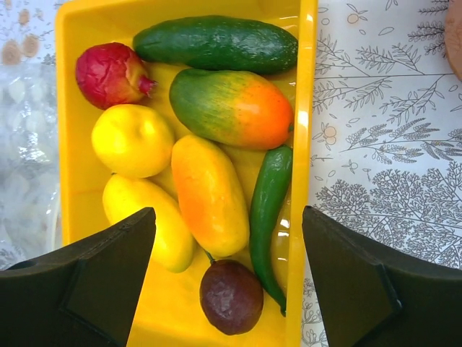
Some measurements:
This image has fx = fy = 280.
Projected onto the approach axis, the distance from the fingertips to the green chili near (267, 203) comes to 0.06 m.
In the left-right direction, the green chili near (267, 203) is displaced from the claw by 0.03 m to the right.
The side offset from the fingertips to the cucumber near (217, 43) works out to 0.01 m to the left.
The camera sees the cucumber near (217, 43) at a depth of 0.24 m.
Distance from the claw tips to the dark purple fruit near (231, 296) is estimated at 0.13 m.
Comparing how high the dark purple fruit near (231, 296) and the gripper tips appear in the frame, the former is lower.
